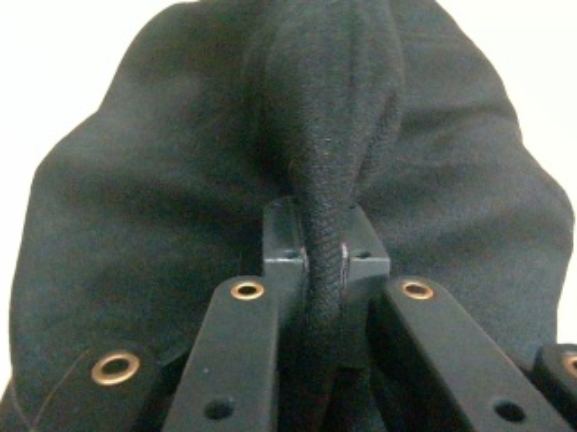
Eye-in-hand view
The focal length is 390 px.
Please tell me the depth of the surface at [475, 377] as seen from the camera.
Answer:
about 0.055 m
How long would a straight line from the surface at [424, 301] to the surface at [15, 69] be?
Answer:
about 0.289 m
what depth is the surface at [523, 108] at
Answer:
about 0.309 m
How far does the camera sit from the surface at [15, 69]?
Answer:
about 0.246 m
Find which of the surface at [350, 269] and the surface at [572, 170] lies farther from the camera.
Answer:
the surface at [572, 170]
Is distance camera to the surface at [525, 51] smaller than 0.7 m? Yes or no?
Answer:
yes
